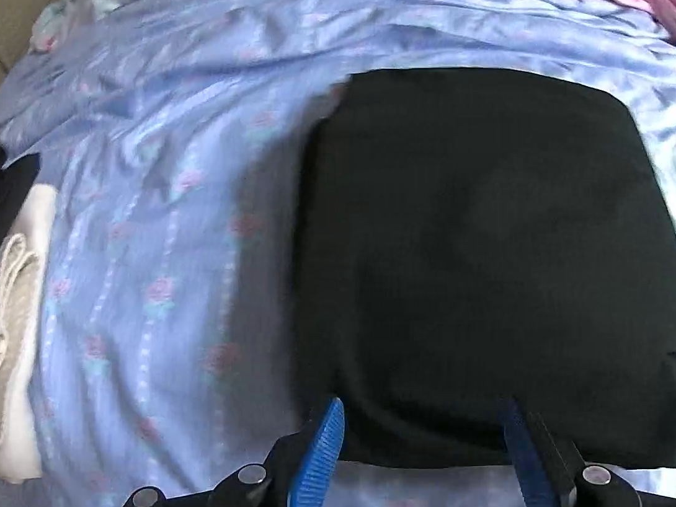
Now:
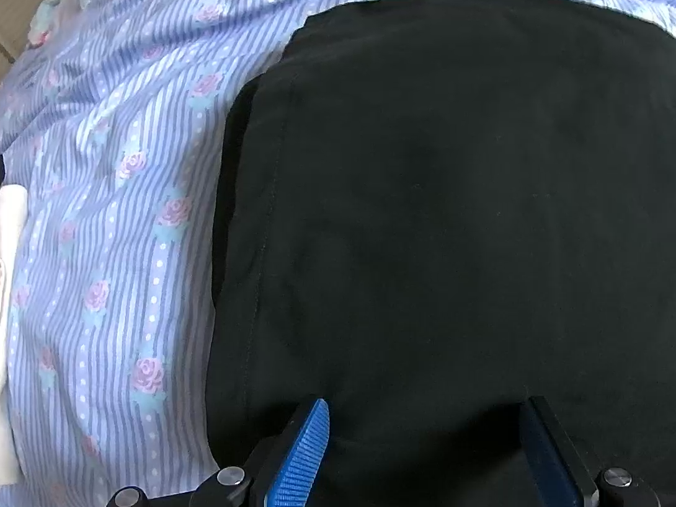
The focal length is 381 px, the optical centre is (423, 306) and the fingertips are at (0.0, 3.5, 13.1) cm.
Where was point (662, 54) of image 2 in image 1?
[614, 119]
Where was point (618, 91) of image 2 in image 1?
[581, 152]
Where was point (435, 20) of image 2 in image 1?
[449, 90]
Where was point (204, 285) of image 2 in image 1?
[280, 286]
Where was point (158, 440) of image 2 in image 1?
[226, 417]
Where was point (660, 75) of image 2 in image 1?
[612, 137]
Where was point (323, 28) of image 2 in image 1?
[367, 89]
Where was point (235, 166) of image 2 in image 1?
[308, 194]
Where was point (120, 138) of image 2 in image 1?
[175, 155]
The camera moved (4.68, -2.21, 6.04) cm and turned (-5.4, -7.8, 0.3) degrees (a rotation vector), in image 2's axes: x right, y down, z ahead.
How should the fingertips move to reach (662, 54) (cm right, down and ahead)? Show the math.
Same point in image 1: (614, 119)
Lens distortion: too large to triangulate
Depth by eye ~ 15.3 cm
Right of the camera ~ 14.0 cm
Down from the camera ~ -14.7 cm
Offset = (right, down, depth) - fingertips = (14.0, -14.7, 15.3) - (0.0, 3.5, 13.1) = (14.0, -18.2, 2.2) cm
Would the fingertips close on that exact spot? no
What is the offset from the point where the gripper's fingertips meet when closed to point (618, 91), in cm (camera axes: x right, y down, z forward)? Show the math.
Same point in image 1: (581, 152)
Lens distortion: too large to triangulate
Depth by eye ~ 14.3 cm
Right of the camera ~ 9.3 cm
Down from the camera ~ -10.3 cm
Offset = (right, down, depth) - fingertips = (9.3, -10.3, 14.3) - (0.0, 3.5, 13.1) = (9.3, -13.8, 1.2) cm
Would the fingertips close on that exact spot? no
